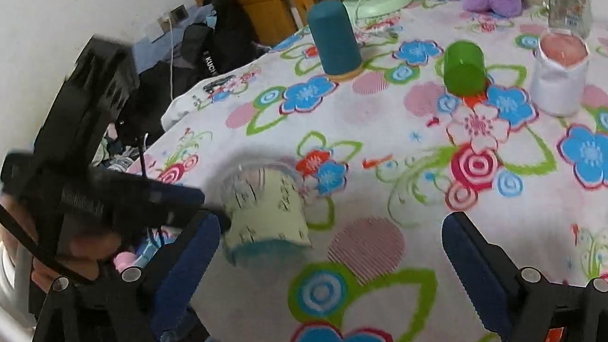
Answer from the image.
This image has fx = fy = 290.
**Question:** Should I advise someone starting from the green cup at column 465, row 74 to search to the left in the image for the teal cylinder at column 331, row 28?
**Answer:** yes

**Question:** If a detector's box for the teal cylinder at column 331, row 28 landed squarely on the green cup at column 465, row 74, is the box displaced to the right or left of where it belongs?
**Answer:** right

